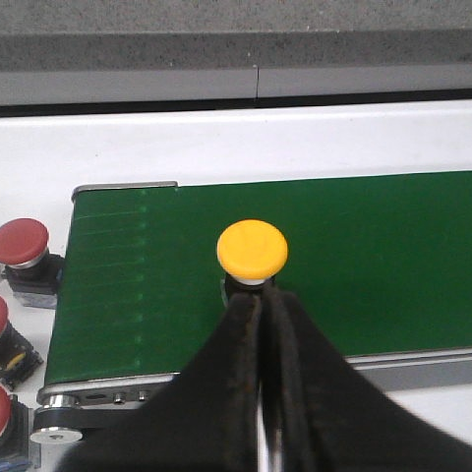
The real-world width of the yellow button at 251,246 is close to 4 cm.
In this image, the depth of the yellow button at 251,246 is roughly 26 cm.
